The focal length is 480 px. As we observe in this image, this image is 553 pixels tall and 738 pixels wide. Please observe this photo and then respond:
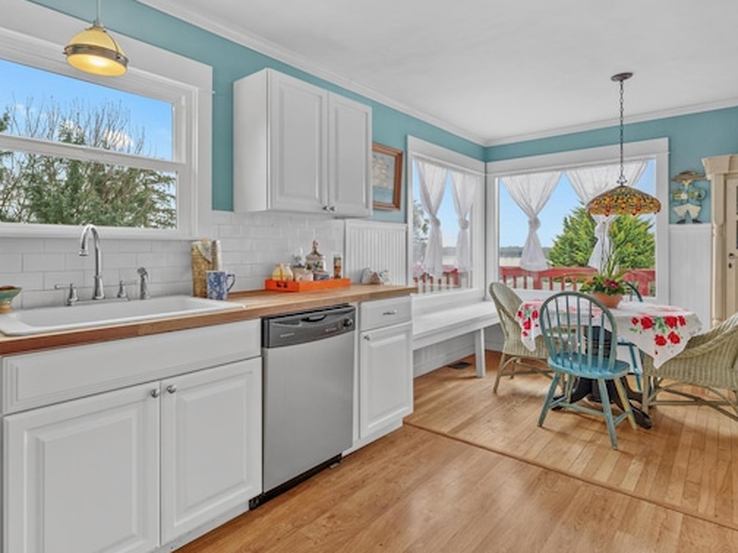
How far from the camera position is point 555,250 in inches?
217

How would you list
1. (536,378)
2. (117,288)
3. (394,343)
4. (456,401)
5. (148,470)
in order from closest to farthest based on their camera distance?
(148,470)
(117,288)
(394,343)
(456,401)
(536,378)

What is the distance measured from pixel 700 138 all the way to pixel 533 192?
149 centimetres

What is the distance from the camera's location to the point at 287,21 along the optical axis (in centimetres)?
275

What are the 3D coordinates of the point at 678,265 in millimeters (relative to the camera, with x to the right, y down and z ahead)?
(2777, -94, 4594)

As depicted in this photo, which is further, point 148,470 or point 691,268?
point 691,268

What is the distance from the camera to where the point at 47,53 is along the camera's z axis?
202cm

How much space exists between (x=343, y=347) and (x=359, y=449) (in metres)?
0.71

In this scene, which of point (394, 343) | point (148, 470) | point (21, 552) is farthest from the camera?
point (394, 343)

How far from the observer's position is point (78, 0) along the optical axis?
6.95ft

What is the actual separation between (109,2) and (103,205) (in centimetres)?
96

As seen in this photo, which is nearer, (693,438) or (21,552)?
(21,552)

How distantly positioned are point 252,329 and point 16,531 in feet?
3.46

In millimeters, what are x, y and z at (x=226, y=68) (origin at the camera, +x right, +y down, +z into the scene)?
(-837, -1215, 2775)

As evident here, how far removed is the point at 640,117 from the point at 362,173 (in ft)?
10.0

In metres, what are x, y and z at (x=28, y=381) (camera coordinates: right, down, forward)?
(-1.02, 0.31, 1.35)

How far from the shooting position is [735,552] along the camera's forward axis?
78.6 inches

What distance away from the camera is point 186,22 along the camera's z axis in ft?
8.41

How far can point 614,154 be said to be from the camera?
4.86 metres

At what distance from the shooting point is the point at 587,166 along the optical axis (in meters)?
5.05

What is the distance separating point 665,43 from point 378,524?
329 cm

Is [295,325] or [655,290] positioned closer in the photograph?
[295,325]

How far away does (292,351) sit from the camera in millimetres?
2236
